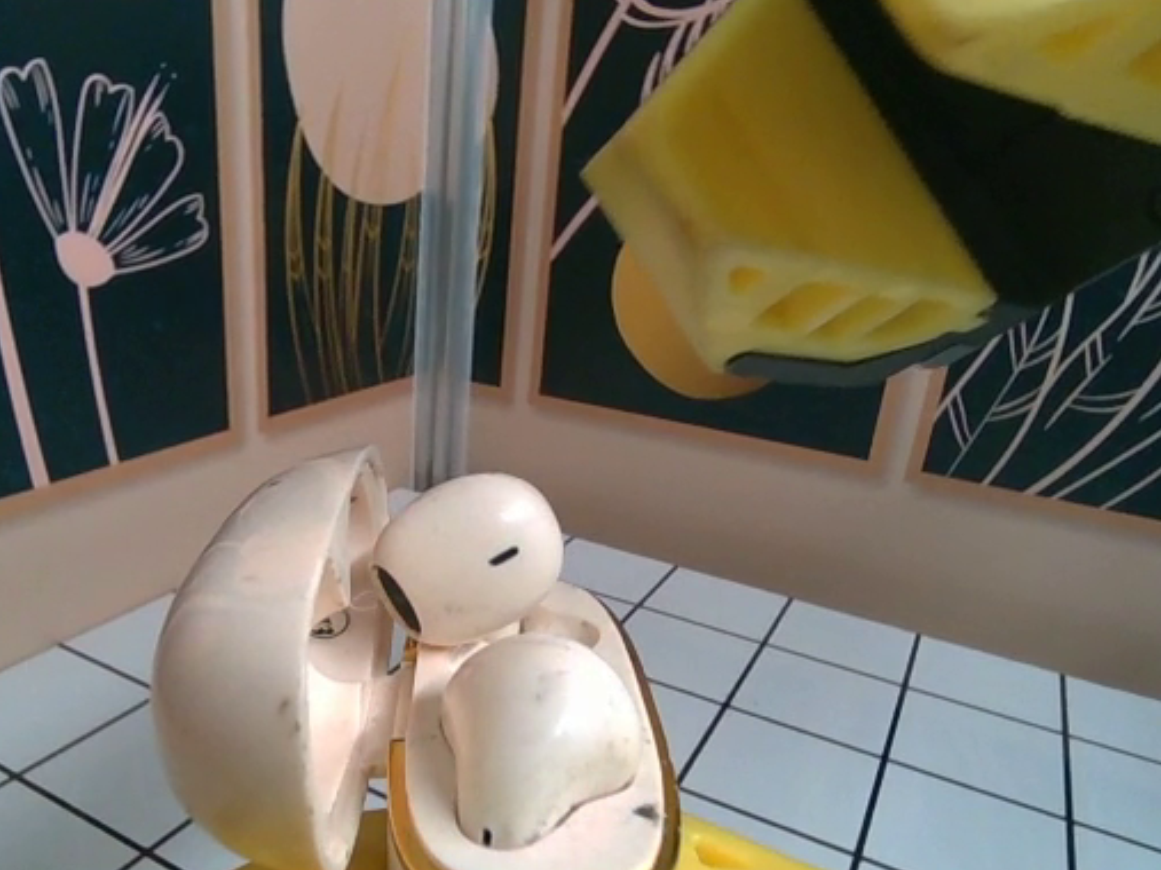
> For the lid at pixel (275, 635) to come early in a sideways sweep across the picture, which side should the sweep start on, left or right?
[a] left
[b] right
[a]
> From the camera's angle, does the lid at pixel (275, 635) head right if it's pushed at the cream earbud at pixel (539, 717)?
[a] no
[b] yes
[b]
